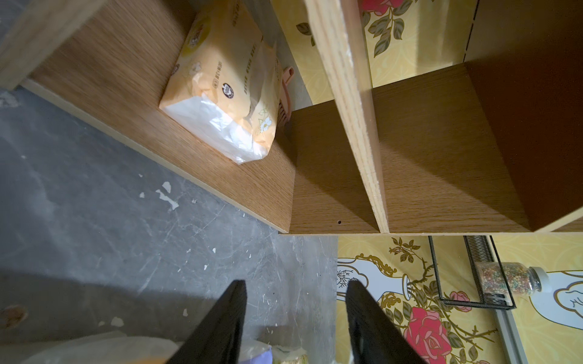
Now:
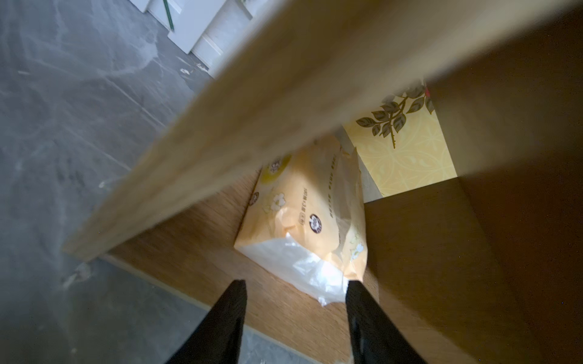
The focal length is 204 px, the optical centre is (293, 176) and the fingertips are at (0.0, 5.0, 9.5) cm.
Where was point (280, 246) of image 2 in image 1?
[197, 104]
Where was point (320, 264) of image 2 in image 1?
[233, 126]
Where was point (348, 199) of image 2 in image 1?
[263, 85]
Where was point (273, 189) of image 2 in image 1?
[191, 59]
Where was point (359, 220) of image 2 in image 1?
[270, 101]
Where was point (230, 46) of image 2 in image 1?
out of view
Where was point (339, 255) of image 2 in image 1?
[249, 121]
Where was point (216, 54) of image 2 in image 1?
out of view
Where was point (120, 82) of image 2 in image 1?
out of view
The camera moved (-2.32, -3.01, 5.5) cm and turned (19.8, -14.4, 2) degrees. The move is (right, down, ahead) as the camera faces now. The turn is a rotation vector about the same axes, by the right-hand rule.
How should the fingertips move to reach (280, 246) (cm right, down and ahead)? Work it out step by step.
Match in image 1: (197, 104)
Lens distortion: small, but non-square pixels can throw off triangulation
Estimated depth ~ 11.9 cm
Right of the camera ~ -0.7 cm
Down from the camera ~ 3.9 cm
From the fingertips = (right, down, depth) - fingertips = (-0.7, 3.9, 11.9) - (0.0, 5.0, 9.5) = (-0.7, -1.1, 2.4) cm
Is that point where the fingertips would close? no
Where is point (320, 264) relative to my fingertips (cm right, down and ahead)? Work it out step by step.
Match in image 1: (233, 126)
Lens distortion: small, but non-square pixels can throw off triangulation
Estimated depth ~ 12.8 cm
Right of the camera ~ 1.7 cm
Down from the camera ~ 5.2 cm
From the fingertips = (right, down, depth) - fingertips = (1.7, 5.2, 12.8) - (0.0, 5.0, 9.5) = (1.7, 0.2, 3.3) cm
Is that point where the fingertips would close? no
